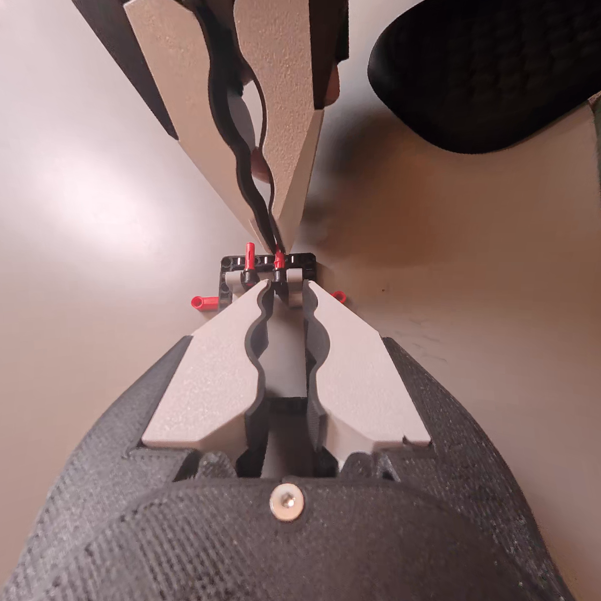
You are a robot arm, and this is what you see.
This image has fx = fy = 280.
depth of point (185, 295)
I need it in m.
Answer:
Roughly 0.167 m.
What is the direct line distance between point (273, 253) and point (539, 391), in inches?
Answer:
I get 6.1 in.
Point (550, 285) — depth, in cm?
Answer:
It's about 16.7 cm away.
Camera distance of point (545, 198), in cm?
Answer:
18.4 cm from the camera.
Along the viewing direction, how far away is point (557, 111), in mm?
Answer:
It's 195 mm away.
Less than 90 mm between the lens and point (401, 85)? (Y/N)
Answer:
N.
